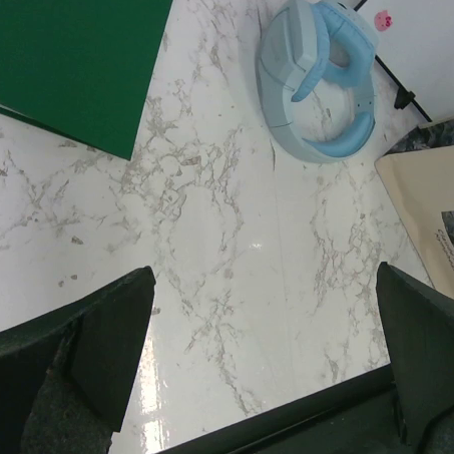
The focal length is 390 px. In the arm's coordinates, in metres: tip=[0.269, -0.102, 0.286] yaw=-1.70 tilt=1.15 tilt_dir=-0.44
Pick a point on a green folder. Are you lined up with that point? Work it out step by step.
Green folder: at (57, 56)
Spot straight below the gripper: (102, 284)
Gap right in the picture: about -0.059 m
Gap up in the picture: about 0.199 m
Picture right, in the arm's axes = (cos(yaw), sin(yaw)) = (cos(-1.70), sin(-1.70)) = (-0.129, -0.992)
Picture up, in the arm's axes = (-sin(yaw), cos(yaw)) = (0.992, -0.129)
Move = gap right * picture right + gap up * picture up = -0.059 * (-0.129, -0.992) + 0.199 * (0.992, -0.129) = (0.205, 0.033) m
Target = tip + move = (0.269, -0.102) + (0.205, 0.033) = (0.474, -0.069) m
Distance to move = sqrt(0.205^2 + 0.033^2) = 0.208 m
Lined up (within 0.02 m)? 0.208 >= 0.02, so no
